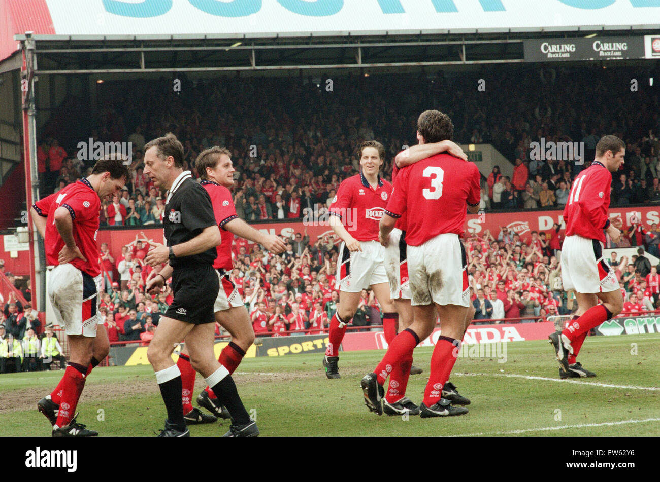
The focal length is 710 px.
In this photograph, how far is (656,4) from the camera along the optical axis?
21750 mm

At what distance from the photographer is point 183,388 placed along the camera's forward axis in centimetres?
651

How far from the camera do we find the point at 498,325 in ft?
56.3

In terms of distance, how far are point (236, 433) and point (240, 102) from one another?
73.7ft

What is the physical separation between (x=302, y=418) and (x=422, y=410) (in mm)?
1109

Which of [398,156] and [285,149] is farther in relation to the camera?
[285,149]

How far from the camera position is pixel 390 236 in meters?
8.57

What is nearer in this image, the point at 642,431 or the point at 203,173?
the point at 642,431

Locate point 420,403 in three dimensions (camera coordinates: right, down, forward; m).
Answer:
(0.87, 1.57, 6.88)

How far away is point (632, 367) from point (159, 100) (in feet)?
69.2

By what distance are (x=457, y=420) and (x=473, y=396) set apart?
4.29ft

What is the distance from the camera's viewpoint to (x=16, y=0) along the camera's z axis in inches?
783

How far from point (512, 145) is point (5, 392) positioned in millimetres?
21416

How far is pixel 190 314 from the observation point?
5.34m

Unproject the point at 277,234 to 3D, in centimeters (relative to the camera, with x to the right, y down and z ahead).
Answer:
(-161, -20, 2177)

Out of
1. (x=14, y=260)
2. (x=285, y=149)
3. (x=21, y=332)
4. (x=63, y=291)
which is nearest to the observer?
(x=63, y=291)

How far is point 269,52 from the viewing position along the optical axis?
2420 centimetres

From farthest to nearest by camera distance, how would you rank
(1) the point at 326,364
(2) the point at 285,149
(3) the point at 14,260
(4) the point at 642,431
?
(2) the point at 285,149 → (3) the point at 14,260 → (1) the point at 326,364 → (4) the point at 642,431

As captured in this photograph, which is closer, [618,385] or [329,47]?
[618,385]

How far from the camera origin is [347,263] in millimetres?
9297

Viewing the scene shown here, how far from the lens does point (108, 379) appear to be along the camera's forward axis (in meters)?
10.3

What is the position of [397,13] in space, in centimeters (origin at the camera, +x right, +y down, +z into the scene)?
(198, -670, 2086)

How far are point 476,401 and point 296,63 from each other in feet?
65.9
